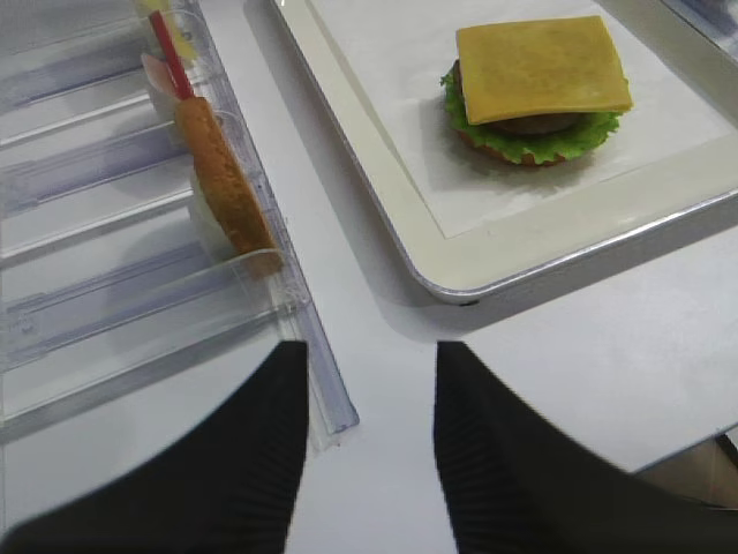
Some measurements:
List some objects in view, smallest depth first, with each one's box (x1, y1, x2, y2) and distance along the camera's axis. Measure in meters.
1. bread slice: [175, 97, 283, 276]; 0.252 m
2. beige tray: [272, 0, 738, 304]; 0.323 m
3. burger with cheese: [442, 16, 633, 166]; 0.328 m
4. bread slice: [457, 130, 566, 167]; 0.338 m
5. white paper sheet: [310, 0, 735, 238]; 0.430 m

